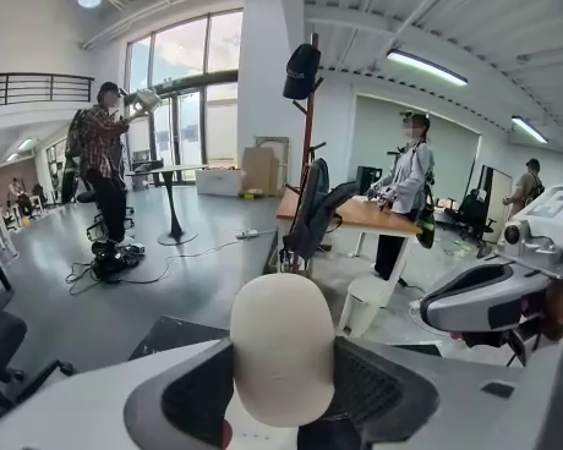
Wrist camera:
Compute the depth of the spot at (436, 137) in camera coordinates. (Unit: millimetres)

Approx. 3496mm

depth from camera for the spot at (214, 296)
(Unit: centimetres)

Approx. 106.5cm

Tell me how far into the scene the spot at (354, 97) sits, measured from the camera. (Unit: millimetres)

Approx. 3385mm

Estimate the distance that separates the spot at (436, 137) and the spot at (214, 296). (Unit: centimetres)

Approx. 539.7cm

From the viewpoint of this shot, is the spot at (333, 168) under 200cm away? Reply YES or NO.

NO

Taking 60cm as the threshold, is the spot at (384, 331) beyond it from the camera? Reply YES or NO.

YES

